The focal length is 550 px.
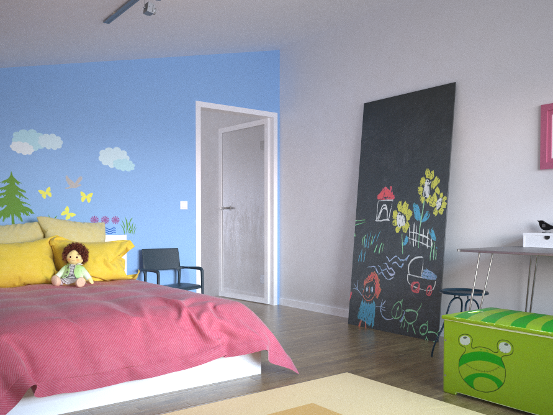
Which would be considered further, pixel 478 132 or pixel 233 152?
pixel 233 152

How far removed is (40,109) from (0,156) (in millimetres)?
514

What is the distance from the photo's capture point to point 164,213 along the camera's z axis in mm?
5270

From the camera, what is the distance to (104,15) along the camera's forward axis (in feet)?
11.6

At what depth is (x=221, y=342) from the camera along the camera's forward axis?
3043 millimetres

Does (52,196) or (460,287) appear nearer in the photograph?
(460,287)

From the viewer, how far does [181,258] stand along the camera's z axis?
5.37 m

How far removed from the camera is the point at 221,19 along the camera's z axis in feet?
14.0

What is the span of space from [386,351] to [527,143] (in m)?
1.77

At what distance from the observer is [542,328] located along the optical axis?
2.60 metres

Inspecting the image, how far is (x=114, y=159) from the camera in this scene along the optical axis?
498 cm

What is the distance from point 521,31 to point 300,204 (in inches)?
104

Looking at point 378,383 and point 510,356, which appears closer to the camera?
point 510,356

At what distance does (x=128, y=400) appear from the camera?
2774 mm

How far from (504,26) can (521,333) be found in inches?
97.0

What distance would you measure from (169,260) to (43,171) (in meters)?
1.39

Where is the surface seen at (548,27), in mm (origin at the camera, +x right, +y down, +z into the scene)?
(1847, -1220, 3855)

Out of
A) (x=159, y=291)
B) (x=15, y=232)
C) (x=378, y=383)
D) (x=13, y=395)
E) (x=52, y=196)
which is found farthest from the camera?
(x=52, y=196)

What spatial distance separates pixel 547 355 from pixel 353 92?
3.30 metres

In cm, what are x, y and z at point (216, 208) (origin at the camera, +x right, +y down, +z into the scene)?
(-78, 1, 718)

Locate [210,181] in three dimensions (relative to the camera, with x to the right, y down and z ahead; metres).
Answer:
(-0.88, -0.34, 7.31)

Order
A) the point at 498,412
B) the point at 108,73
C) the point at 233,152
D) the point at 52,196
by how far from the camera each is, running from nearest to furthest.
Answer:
1. the point at 498,412
2. the point at 52,196
3. the point at 108,73
4. the point at 233,152

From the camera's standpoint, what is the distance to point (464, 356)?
9.41 feet
